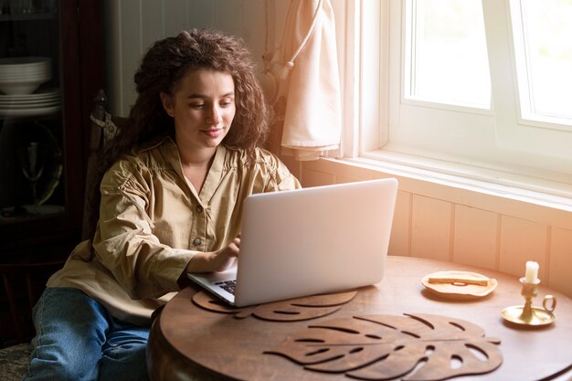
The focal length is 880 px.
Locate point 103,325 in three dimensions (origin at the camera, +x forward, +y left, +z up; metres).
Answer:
(1.98, 0.41, -0.31)

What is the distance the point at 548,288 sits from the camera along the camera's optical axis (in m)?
1.84

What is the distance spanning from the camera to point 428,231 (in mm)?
2172

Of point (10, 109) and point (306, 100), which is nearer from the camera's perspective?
point (306, 100)

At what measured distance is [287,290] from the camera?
1693 mm

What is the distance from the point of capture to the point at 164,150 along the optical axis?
84.8 inches

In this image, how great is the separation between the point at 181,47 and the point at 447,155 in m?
0.75

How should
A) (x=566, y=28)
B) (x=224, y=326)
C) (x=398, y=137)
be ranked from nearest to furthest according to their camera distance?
(x=224, y=326) → (x=566, y=28) → (x=398, y=137)

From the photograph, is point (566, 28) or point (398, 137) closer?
point (566, 28)

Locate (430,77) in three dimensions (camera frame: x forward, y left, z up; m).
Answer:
(2.36, -0.39, 0.30)

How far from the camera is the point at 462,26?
2242mm

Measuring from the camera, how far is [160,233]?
2.08 m

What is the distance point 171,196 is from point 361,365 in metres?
0.84

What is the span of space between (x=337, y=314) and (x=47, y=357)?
65 centimetres

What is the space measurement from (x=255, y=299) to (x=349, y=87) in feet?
2.85

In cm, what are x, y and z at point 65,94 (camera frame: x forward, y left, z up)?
(277, 70, 30)

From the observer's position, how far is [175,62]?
2.11 m

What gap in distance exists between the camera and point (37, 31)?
269 cm

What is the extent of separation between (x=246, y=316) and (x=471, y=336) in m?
0.41

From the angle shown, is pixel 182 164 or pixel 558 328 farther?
pixel 182 164

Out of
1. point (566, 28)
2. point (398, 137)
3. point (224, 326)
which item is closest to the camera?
point (224, 326)

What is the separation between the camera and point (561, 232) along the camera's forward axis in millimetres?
1879

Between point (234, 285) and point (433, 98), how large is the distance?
899 mm
